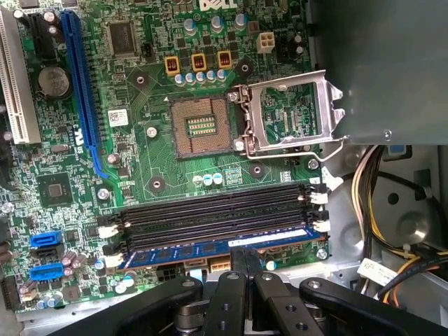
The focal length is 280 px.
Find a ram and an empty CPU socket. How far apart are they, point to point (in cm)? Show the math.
Ram: pixel (218, 248), depth ~ 18.8 cm
Empty CPU socket: pixel (201, 126), depth ~ 20.2 cm
Gap in the image plane ~ 8.6 cm
Depth gap = 20.2 - 18.8 = 1.4 cm
Total distance = sqrt(gap in the image plane**2 + depth gap**2) = sqrt(8.6**2 + 1.4**2) = 8.7 cm
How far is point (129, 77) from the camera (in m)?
0.195
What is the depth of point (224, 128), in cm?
20.3
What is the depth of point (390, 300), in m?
0.205
